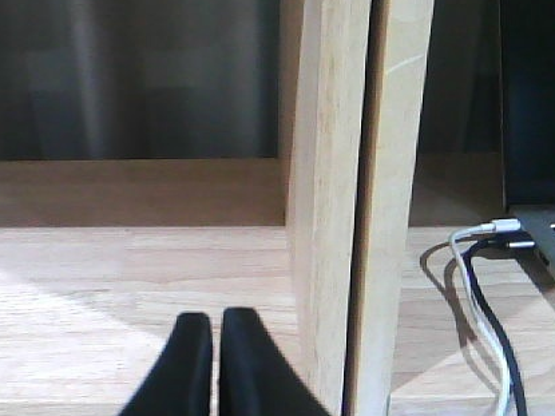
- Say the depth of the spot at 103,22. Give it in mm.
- About 596 millimetres.
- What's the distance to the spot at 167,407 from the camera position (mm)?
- 84 millimetres.
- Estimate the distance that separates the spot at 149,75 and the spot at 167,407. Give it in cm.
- Just about 57.2 centimetres.
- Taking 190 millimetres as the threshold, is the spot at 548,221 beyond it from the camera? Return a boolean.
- True
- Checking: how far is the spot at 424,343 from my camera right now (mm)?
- 379 millimetres, roughly.
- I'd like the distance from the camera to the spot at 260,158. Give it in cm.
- Approximately 60.1 centimetres.
